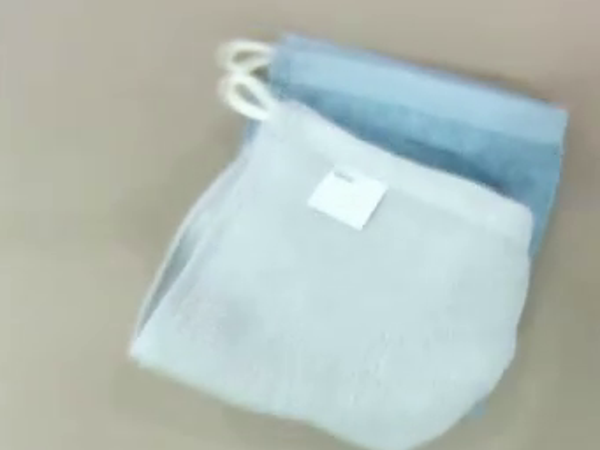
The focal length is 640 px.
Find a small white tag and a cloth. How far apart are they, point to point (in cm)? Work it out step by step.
Small white tag: at (349, 197), depth ≈ 31.4 cm
Cloth: at (372, 334), depth ≈ 30.7 cm
Offset in the image plane ≈ 6.9 cm
Depth offset = 31.4 − 30.7 = 0.7 cm
Straight-line distance = √(offset in the image plane² + depth offset²) = √(6.9² + 0.7²) = 6.9 cm
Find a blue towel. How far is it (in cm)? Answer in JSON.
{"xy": [497, 137], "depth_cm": 32.2}
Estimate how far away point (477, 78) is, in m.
0.337
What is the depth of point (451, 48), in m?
0.335
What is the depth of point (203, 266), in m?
0.307
